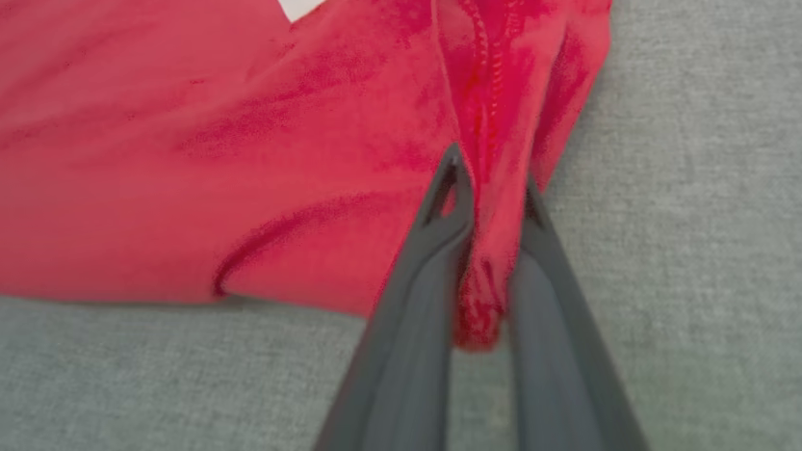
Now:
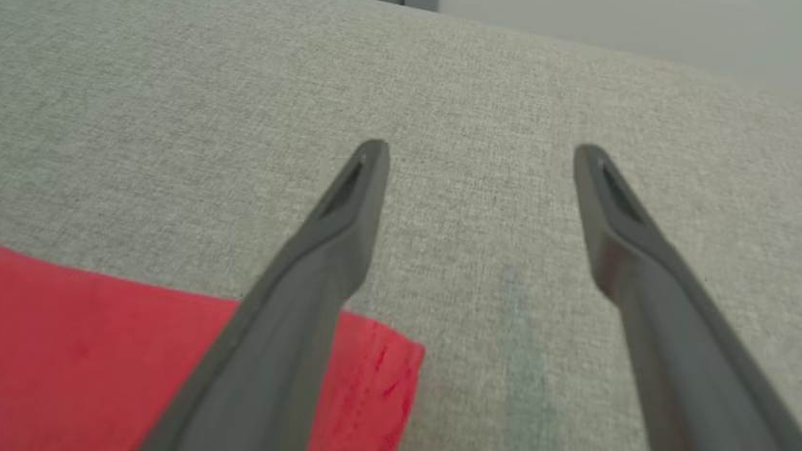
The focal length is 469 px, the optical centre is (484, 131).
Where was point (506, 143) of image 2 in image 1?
out of view
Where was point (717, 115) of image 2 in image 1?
out of view
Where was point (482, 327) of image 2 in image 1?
out of view
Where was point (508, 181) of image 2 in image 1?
out of view
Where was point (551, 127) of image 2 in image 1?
out of view
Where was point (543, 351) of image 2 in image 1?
out of view
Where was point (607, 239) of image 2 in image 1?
on the gripper
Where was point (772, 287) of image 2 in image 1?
out of view
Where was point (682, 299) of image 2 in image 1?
on the gripper
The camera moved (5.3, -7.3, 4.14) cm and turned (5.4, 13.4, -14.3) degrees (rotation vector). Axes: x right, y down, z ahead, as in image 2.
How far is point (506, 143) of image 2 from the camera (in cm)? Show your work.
Match in image 1: out of view, so can't triangulate
Depth ≈ 19.1 cm
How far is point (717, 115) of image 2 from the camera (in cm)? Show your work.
Match in image 1: out of view, so can't triangulate
Depth ≈ 23.0 cm
